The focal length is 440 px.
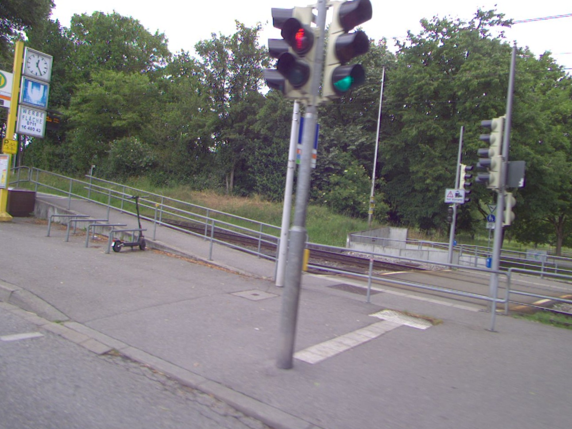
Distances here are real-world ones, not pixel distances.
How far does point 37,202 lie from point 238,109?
13.0m

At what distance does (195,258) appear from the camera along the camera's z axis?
10.1 metres

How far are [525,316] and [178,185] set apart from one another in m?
24.5

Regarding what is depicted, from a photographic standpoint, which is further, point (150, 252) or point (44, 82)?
point (44, 82)

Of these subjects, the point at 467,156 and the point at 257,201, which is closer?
the point at 467,156

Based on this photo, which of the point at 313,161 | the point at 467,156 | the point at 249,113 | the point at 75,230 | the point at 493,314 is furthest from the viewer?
the point at 249,113

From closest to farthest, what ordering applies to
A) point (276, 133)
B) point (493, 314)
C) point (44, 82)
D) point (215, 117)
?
point (493, 314) → point (44, 82) → point (276, 133) → point (215, 117)

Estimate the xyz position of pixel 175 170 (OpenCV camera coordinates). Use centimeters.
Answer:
(-771, -292, 3039)

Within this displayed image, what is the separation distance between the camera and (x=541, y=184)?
20486 mm

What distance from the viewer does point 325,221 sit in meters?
21.0

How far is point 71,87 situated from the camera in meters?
37.7

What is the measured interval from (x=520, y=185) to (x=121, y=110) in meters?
32.3

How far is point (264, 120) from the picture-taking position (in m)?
24.3

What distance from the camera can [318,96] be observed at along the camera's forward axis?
4.00 meters

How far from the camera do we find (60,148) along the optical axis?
37.2 meters

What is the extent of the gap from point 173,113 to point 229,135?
17.3ft

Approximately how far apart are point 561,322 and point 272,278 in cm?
593

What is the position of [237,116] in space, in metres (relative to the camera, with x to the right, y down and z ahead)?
(-2.81, -5.51, 25.55)

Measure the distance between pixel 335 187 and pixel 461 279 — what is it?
1125 centimetres

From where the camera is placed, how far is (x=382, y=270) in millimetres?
14719

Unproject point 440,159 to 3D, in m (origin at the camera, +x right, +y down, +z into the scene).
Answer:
(7.94, -2.71, 22.25)

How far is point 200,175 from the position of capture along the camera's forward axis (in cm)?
2932

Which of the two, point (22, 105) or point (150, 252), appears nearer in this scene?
point (150, 252)
